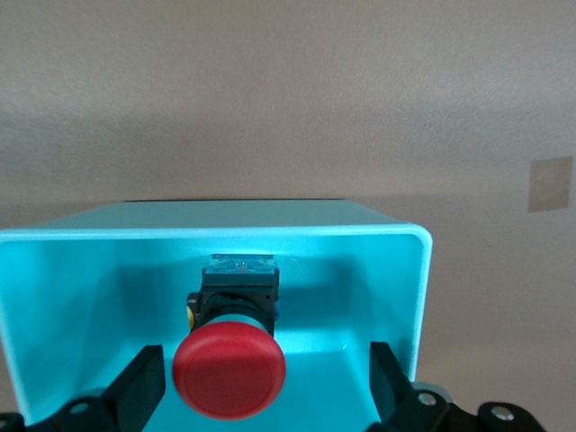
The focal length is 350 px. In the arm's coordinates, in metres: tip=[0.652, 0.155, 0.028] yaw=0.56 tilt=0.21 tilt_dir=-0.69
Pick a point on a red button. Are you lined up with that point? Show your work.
Red button: pixel (229, 368)
Going straight down, the gripper lands at: (268, 309)
Gap right in the image ~ -0.013 m
Gap up in the image ~ 0.027 m (measured in the arm's xy plane; from this camera angle, the point appears below the landing spot)
Image right, in the arm's axes = (cos(yaw), sin(yaw)) = (cos(0.56), sin(0.56)) = (0.847, 0.531)
Image up, in the arm's axes = (-sin(yaw), cos(yaw)) = (-0.531, 0.847)
Move = gap right * image right + gap up * image up = -0.013 * (0.847, 0.531) + 0.027 * (-0.531, 0.847) = (-0.025, 0.016) m
Target = tip + move = (0.652, 0.155) + (-0.025, 0.016) = (0.627, 0.171) m
Distance to move = sqrt((-0.025)**2 + 0.016**2) = 0.030 m
Lined up (within 0.02 m)? 0.030 >= 0.02, so no
